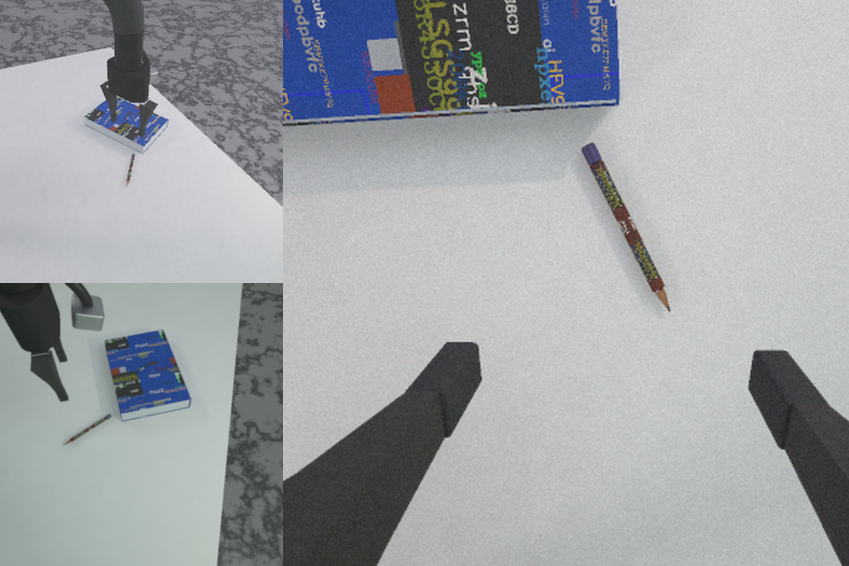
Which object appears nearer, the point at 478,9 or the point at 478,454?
the point at 478,9

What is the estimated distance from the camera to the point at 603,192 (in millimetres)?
247

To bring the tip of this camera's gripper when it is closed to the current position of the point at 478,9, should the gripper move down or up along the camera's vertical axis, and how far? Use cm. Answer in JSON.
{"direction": "up", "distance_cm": 15.4}

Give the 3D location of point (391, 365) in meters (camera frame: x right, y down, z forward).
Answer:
(-0.123, 0.058, 0.306)

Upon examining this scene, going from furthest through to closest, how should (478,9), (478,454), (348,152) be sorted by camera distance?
1. (478,454)
2. (348,152)
3. (478,9)

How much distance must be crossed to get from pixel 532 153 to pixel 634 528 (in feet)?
0.972

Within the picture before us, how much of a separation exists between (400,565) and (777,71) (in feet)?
1.529

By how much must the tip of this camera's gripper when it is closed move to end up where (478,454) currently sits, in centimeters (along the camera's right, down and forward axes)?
(-7.9, 10.8, 21.0)

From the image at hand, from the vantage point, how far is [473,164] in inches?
10.08

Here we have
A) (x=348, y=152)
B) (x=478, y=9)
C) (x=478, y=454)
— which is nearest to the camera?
(x=478, y=9)

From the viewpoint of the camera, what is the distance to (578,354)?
0.288 m

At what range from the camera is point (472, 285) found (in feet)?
0.920

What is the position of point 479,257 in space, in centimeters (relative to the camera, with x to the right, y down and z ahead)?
(-5.5, -1.7, 27.4)

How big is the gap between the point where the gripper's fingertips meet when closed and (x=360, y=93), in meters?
0.199

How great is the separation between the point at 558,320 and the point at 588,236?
6.1 centimetres

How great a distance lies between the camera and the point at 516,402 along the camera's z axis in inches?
12.02

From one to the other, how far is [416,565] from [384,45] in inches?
15.43

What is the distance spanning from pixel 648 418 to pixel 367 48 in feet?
0.915

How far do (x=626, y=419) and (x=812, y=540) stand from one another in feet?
0.613

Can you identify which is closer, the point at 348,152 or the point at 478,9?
the point at 478,9

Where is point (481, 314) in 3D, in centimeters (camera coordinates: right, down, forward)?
(-5.7, 2.1, 28.6)

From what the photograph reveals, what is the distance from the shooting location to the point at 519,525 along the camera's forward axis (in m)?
0.341

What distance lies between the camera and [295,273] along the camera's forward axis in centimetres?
29.2

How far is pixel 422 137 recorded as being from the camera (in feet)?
0.836

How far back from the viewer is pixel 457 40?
8.16 inches
